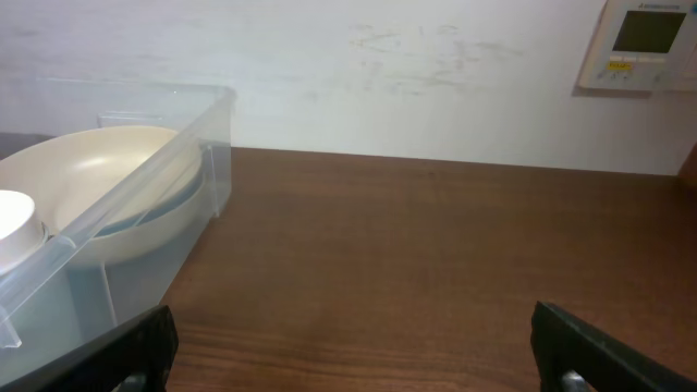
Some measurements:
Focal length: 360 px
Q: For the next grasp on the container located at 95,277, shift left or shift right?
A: The answer is left.
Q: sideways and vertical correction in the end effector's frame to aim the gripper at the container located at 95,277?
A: It's 15.4 cm left and 6.4 cm down in the gripper's frame.
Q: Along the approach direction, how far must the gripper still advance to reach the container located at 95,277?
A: 10.2 cm forward.
